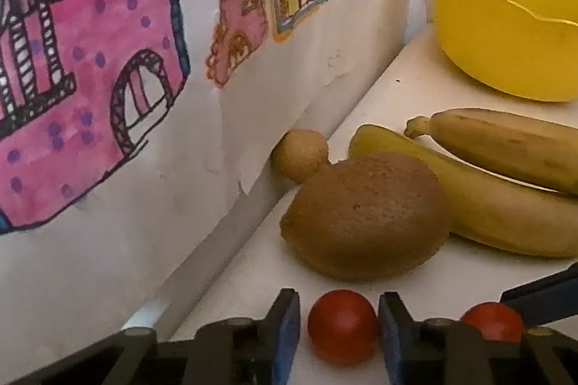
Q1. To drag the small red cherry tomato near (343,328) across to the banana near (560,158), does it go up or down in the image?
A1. Up.

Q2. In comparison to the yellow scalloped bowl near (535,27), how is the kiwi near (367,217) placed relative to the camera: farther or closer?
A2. Closer.

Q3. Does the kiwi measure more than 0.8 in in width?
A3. Yes.

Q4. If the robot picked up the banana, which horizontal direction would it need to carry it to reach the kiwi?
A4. Left.

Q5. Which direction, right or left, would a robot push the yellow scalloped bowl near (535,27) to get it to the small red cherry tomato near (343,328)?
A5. Left.

